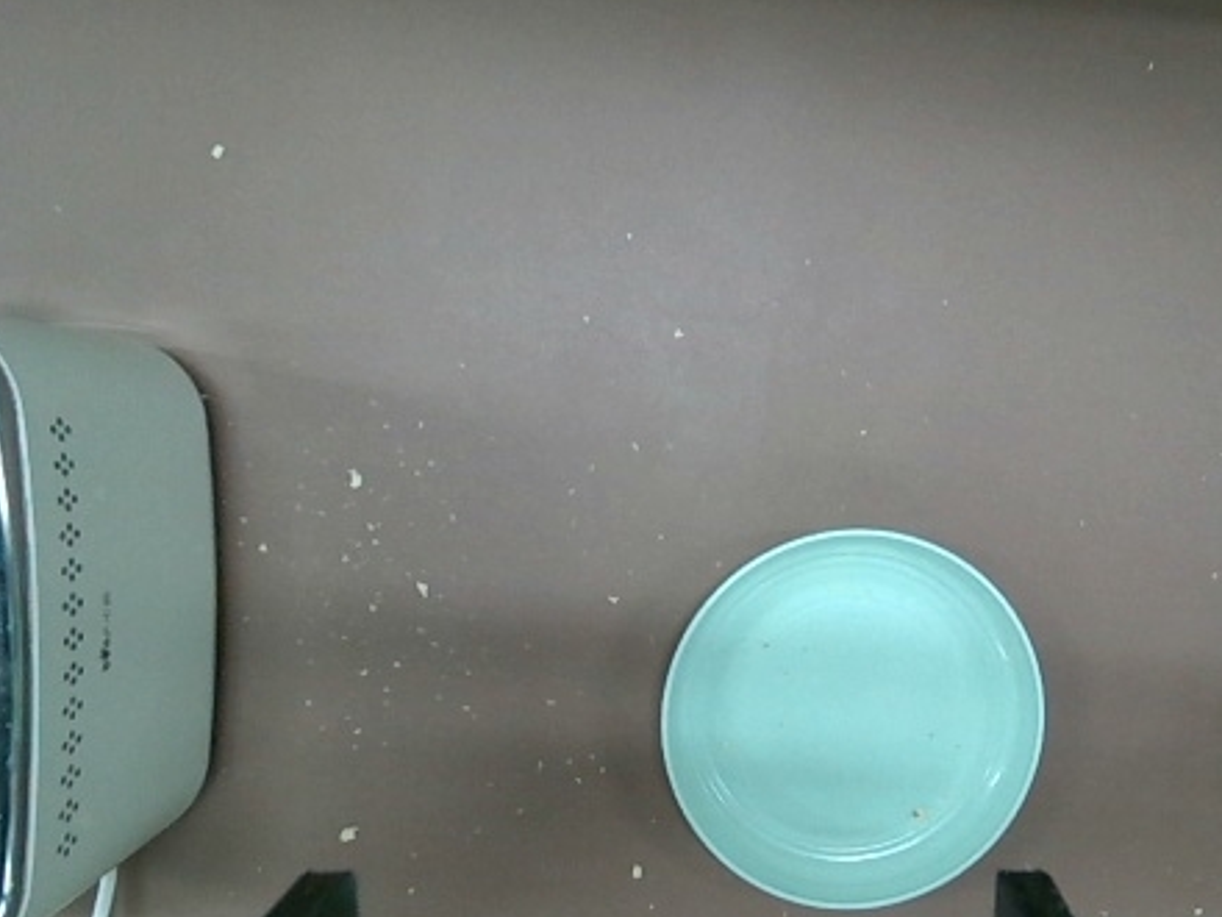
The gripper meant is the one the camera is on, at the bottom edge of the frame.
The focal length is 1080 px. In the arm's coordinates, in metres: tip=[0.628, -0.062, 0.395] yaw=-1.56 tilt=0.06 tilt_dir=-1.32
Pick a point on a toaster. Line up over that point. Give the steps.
Toaster: pixel (31, 559)
Spot straight below the gripper: (683, 551)
Error right in the image: about -0.229 m
Error up in the image: about 0.025 m
Image right, in the arm's axes = (cos(yaw), sin(yaw)) = (cos(-1.56), sin(-1.56)) = (0.011, -1.000)
Image up, in the arm's axes = (-sin(yaw), cos(yaw)) = (1.000, 0.011)
Move = error right * image right + error up * image up = -0.229 * (0.011, -1.000) + 0.025 * (1.000, 0.011) = (0.022, 0.229) m
Goal = tip + move = (0.628, -0.062) + (0.022, 0.229) = (0.650, 0.167) m
Distance to move = sqrt(0.022^2 + 0.229^2) = 0.230 m
Lined up already (within 0.02 m)? 0.230 >= 0.02, so no
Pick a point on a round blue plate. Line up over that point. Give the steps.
Round blue plate: pixel (854, 690)
Spot straight below the gripper: (683, 551)
Error right in the image: about 0.088 m
Error up in the image: about -0.076 m
Image right, in the arm's axes = (cos(yaw), sin(yaw)) = (cos(-1.56), sin(-1.56)) = (0.011, -1.000)
Image up, in the arm's axes = (-sin(yaw), cos(yaw)) = (1.000, 0.011)
Move = error right * image right + error up * image up = 0.088 * (0.011, -1.000) + (-0.076) * (1.000, 0.011) = (-0.075, -0.089) m
Goal = tip + move = (0.628, -0.062) + (-0.075, -0.089) = (0.553, -0.151) m
Distance to move = sqrt((-0.075)^2 + (-0.089)^2) = 0.116 m
Lined up already (within 0.02 m)? 0.116 >= 0.02, so no
